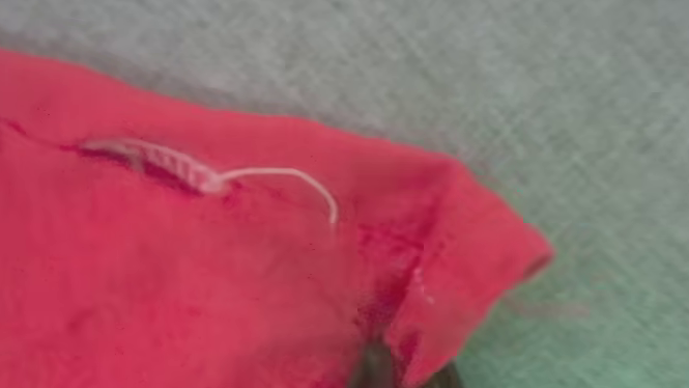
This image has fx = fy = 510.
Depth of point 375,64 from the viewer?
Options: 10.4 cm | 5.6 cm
10.4 cm
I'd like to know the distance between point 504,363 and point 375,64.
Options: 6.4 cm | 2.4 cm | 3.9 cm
6.4 cm
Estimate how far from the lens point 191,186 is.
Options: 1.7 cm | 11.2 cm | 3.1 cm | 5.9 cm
11.2 cm
